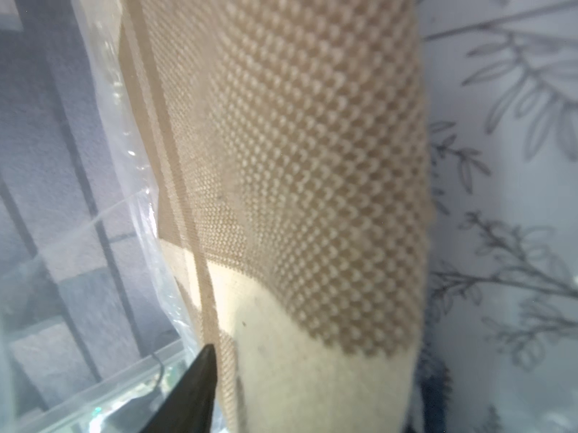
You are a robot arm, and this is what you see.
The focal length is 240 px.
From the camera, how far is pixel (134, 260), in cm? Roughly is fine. 46 centimeters
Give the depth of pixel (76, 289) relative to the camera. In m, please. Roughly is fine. 0.41 meters
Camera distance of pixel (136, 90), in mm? 125 millimeters
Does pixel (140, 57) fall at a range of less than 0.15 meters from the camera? yes
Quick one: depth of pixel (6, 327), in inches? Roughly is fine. 14 inches
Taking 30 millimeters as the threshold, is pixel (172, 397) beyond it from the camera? yes
